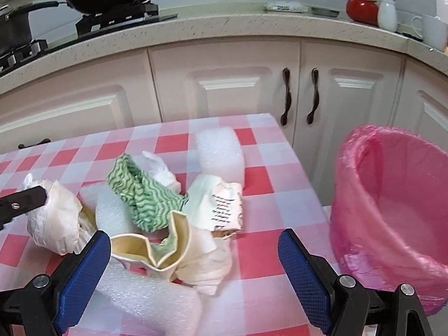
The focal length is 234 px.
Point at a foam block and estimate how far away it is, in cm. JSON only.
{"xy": [220, 153], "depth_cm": 26.1}
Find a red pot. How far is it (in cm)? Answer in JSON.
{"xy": [362, 7], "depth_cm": 48.9}
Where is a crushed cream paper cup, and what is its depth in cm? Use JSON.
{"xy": [163, 248], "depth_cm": 15.9}
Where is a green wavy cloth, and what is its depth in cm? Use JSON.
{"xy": [147, 194], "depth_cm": 22.0}
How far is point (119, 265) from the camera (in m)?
0.176
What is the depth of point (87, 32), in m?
0.518
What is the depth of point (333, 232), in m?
0.217
